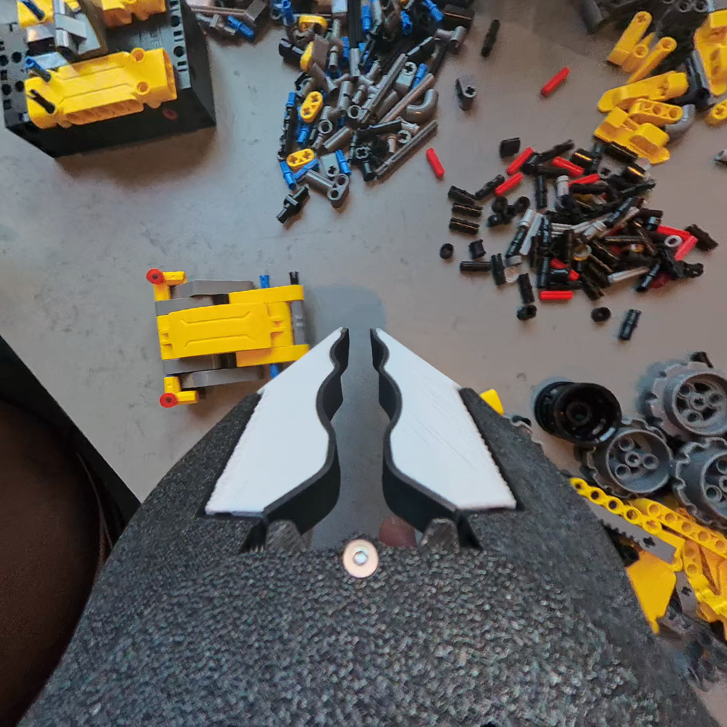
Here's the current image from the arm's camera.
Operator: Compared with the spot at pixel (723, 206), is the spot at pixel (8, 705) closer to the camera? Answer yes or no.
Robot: No.
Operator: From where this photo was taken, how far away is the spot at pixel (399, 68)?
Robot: Its depth is about 16.4 cm.
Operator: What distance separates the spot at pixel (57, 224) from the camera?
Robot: Estimated at 18.5 cm.
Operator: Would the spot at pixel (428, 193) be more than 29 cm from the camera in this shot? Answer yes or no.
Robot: No.
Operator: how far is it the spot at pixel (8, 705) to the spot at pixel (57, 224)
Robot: I'd say 32.2 cm.
